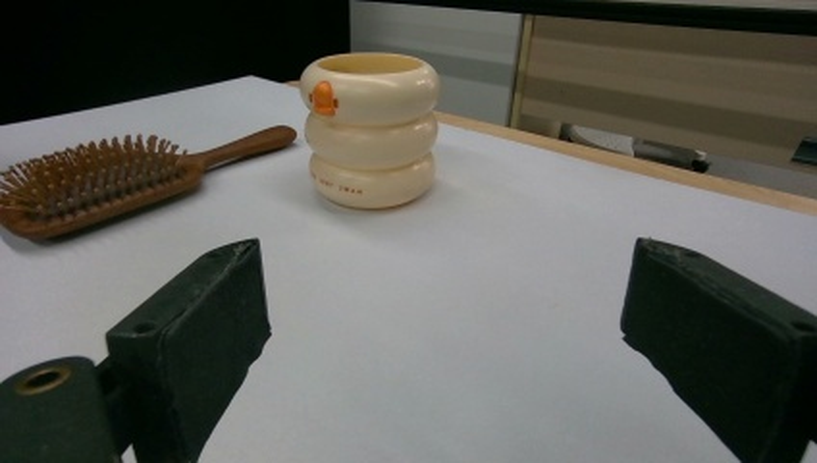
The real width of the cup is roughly 0.097 meters.
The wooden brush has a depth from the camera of 0.285 meters.
